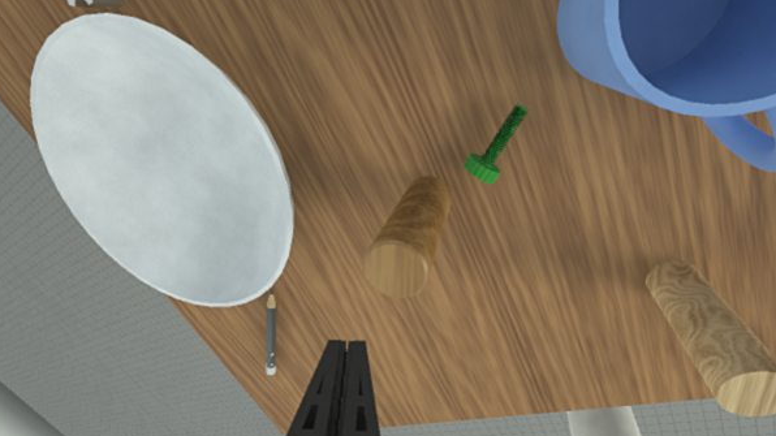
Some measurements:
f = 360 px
Along the line the hand is pointing, how far ahead of the fingertips does the surface at (490, 159) lie, in centimeters? Round it. Don't use digits. Answer: Eleven centimetres
3 centimetres forward along the gripper axis — would that still leave it short of the cylinder seen at (409, 240)? Answer: Yes
How far do the arm's fingertips sit from the bowl seen at (162, 159), in centimeters? Round it. Don't use digits. Answer: Twenty-three centimetres
Could you work out how far sideways the hand needs to shift to line up with the pencil seen at (271, 335), in centimeters? Round it. Don't use digits. Answer: Nine centimetres left
camera to the bolt seen at (486, 162) distance pls
Use centimeters. Round it. Don't use digits. Answer: Nineteen centimetres
How far would the fingers have to move in a straight line to touch the cylinder seen at (720, 344), in centimeters? Round it. Don't use digits. Answer: Sixteen centimetres
Robot, how far are your fingertips from the mug seen at (693, 40), in centimeters? Round it. Don't use digits. Answer: Nineteen centimetres
